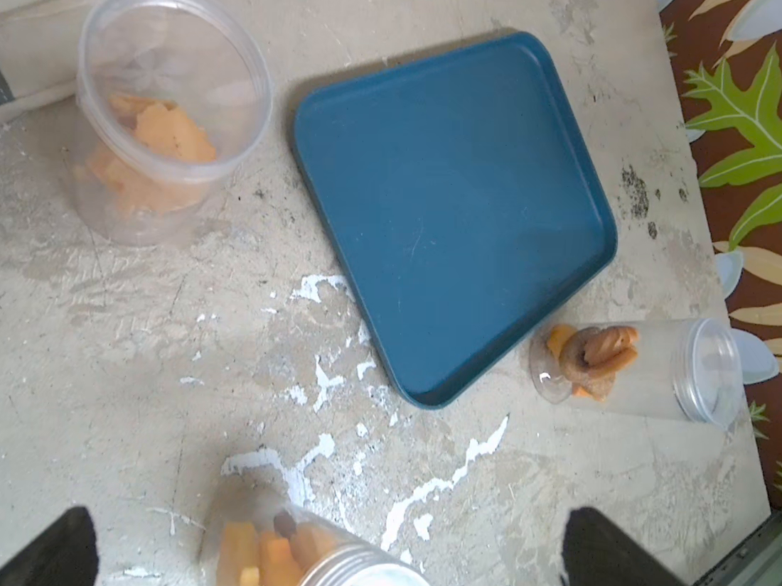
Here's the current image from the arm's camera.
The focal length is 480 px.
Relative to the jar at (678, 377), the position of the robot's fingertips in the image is lower.
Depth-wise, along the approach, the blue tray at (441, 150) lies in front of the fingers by 318 mm.
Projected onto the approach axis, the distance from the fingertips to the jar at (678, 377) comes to 178 mm.
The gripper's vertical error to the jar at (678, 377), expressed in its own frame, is 107 mm down.
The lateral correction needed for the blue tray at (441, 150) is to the right.
